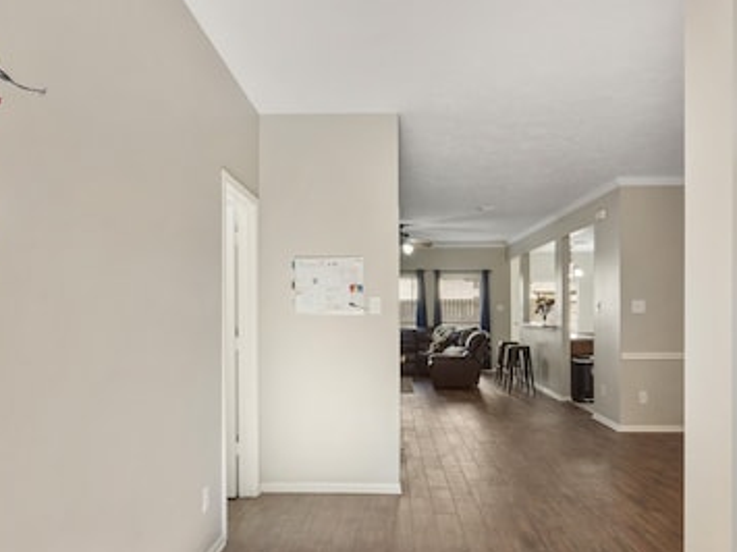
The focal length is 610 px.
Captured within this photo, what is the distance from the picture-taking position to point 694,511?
2152mm

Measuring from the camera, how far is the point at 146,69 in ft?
7.65

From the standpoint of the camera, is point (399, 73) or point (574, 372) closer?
point (399, 73)

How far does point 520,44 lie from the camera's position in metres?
3.20

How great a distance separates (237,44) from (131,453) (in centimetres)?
213

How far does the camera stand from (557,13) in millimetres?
2854

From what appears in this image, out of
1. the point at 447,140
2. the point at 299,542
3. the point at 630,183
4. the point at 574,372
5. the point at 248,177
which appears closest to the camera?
the point at 299,542

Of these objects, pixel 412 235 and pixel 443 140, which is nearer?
pixel 443 140

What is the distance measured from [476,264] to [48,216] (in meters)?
11.6

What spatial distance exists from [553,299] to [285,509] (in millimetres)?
8489

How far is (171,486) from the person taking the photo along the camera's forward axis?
2.49 m

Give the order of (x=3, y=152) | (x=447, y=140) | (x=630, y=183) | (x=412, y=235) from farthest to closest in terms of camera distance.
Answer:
(x=412, y=235) → (x=630, y=183) → (x=447, y=140) → (x=3, y=152)

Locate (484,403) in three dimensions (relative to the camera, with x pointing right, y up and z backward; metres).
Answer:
(1.61, -1.78, -8.28)

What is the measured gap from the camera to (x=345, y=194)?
429 cm

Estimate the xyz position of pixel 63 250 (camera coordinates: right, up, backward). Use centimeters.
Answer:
(-85, 7, -171)

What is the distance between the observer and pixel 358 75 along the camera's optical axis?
3.62 metres

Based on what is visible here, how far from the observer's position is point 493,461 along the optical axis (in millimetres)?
5050

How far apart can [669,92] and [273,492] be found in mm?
3686

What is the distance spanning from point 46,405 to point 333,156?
302 cm

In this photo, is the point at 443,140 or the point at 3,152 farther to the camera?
the point at 443,140

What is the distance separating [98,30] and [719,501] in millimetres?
2530

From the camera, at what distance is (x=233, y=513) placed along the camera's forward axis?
3.73 m

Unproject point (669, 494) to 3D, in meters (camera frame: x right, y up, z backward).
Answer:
(2.08, -1.52, -4.08)
